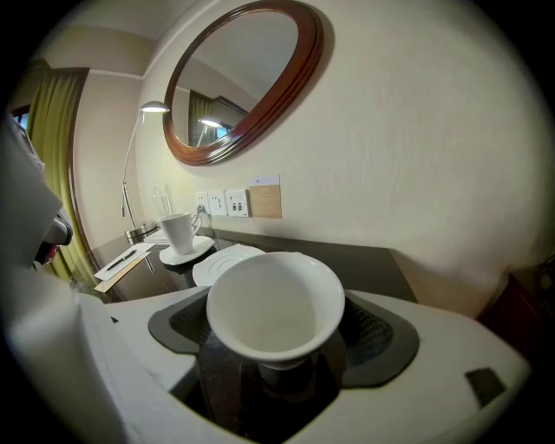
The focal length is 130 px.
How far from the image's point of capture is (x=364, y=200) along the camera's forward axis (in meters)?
0.26

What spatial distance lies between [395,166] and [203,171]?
58.8cm

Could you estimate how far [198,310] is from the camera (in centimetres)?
6.1

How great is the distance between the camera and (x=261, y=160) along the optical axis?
13.20 inches

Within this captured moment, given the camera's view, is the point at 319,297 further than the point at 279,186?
No

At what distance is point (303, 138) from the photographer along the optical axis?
0.901ft

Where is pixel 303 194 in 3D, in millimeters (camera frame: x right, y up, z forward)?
(62, 76, 319)

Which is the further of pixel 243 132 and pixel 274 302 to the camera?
pixel 243 132

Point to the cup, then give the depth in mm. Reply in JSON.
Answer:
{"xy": [276, 304], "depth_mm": 87}

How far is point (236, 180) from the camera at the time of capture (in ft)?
1.27

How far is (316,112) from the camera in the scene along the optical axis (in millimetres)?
242

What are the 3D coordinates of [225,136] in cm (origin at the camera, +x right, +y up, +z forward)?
(-15.9, 26.5, 33.0)

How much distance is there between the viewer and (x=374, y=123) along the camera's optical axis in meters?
0.20

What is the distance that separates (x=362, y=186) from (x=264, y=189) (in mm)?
247

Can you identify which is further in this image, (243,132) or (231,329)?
(243,132)

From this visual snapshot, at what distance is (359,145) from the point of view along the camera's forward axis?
0.762 feet

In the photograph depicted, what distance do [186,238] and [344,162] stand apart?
41.1cm

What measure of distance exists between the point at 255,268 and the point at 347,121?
1.104 feet
